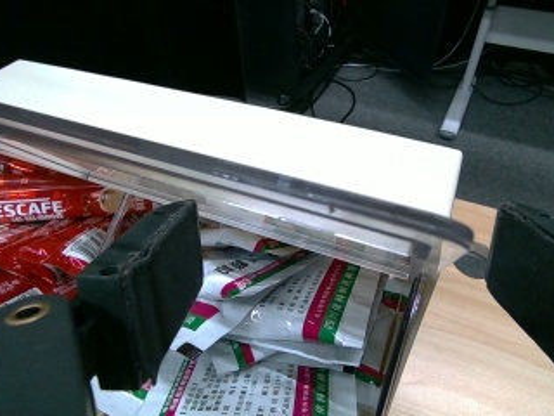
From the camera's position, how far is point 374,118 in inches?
63.08

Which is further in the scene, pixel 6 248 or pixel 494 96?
pixel 494 96

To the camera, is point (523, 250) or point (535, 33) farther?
point (535, 33)

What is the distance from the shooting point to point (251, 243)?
0.164 metres

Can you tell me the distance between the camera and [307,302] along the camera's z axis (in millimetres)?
153

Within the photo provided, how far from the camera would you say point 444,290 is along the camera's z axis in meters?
0.378

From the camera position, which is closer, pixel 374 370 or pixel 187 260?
pixel 187 260

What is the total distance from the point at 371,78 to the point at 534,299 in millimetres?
1894

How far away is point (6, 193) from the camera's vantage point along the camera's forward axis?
20.4 cm

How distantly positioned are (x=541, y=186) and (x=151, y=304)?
1531 mm

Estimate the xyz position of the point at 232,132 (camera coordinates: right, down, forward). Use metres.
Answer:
(-0.020, -0.035, 0.177)

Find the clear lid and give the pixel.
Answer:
[232, 186]

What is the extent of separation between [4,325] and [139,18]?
1250 mm

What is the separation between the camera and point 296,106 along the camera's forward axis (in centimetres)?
169.0

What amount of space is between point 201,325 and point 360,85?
1.800m

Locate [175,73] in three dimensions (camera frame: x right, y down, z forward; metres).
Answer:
(-0.339, -0.454, 1.309)

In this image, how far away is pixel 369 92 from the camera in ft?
5.694

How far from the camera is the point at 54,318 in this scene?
60mm
